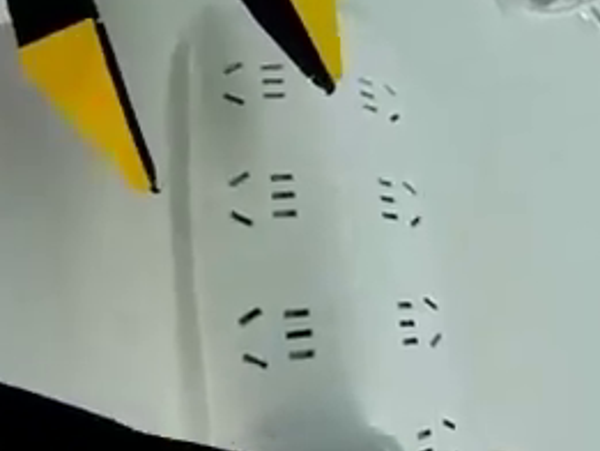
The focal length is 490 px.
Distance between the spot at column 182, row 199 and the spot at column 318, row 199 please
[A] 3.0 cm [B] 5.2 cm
B

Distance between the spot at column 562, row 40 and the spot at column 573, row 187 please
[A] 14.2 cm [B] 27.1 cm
A

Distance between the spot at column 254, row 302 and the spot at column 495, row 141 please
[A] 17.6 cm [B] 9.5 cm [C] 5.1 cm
A

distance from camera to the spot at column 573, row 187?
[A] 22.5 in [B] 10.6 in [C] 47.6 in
B

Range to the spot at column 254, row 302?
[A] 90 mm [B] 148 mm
B

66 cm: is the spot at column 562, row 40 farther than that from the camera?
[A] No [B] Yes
A

